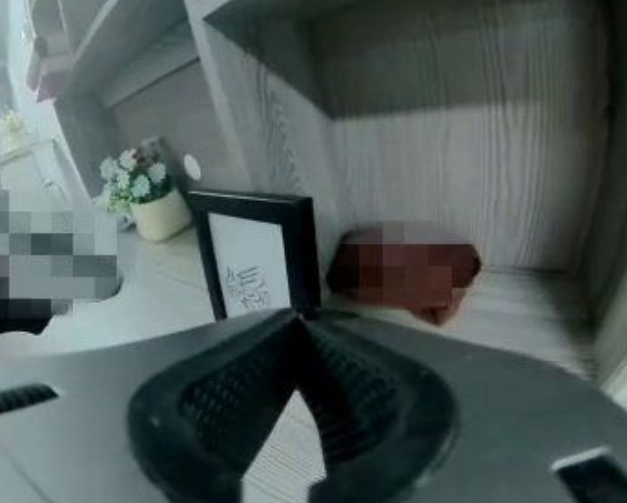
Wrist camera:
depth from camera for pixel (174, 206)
approx. 48.5 cm
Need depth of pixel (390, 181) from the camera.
approx. 27.1 cm
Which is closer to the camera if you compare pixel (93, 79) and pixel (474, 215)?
pixel (474, 215)
